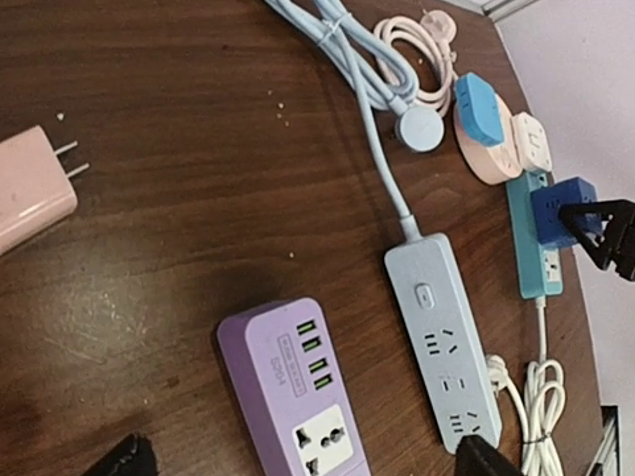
Input: What's the range from the camera to the point at 62,215? Use a full sentence.
Output: Relative to the camera, the point at 62,215 sits at a depth of 17.2 centimetres.
Input: What's the z-distance of the point at 95,342 from the camera? Tell me briefly.
Output: The depth of the point at 95,342 is 18.7 centimetres.
Input: which one closer to camera, the point at 514,263 or the point at 453,372? Use a full sentence.
Output: Comparing how far the point at 514,263 and the point at 453,372 are from the camera, the nearer is the point at 453,372.
